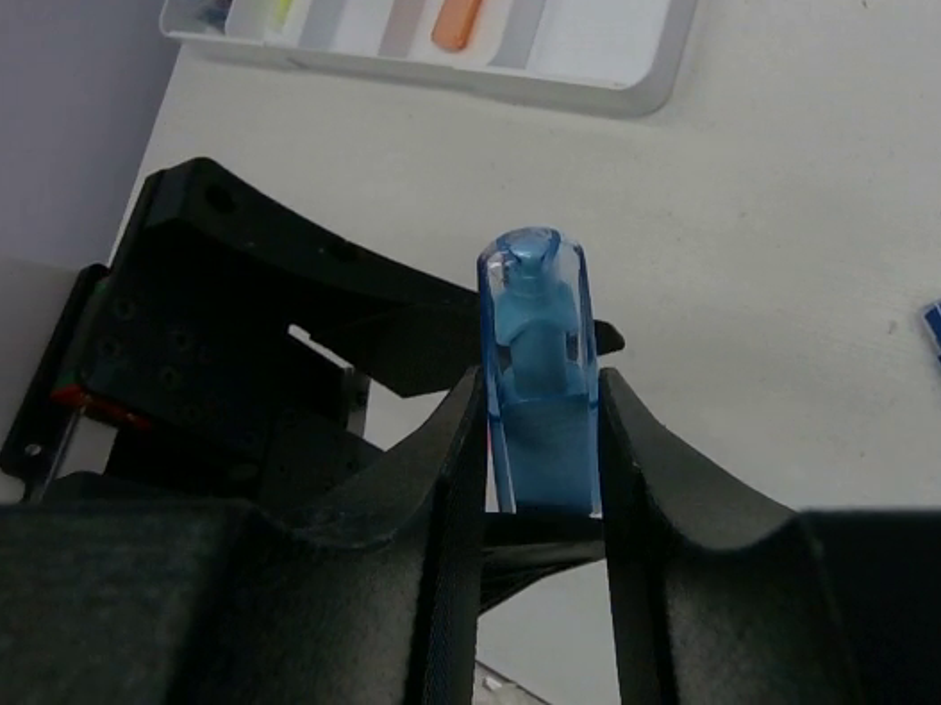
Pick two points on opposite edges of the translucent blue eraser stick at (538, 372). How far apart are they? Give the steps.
Actual size ≈ 2.2 cm
Opposite edges: (484, 375), (596, 370)
Size in pixels = √((596 - 484)² + (375 - 370)²) = 112 px
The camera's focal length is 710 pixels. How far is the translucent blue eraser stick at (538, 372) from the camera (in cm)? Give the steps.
Distance = focal length × actual size / size in pixels = 710 × 2.2 / 112 = 13.9 cm
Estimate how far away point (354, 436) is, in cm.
19.1
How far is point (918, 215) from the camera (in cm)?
36.9
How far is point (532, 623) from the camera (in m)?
0.419
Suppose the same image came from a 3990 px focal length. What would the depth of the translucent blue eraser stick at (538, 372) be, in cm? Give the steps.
Distance = focal length × actual size / size in pixels = 3990 × 2.2 / 112 = 78.4 cm
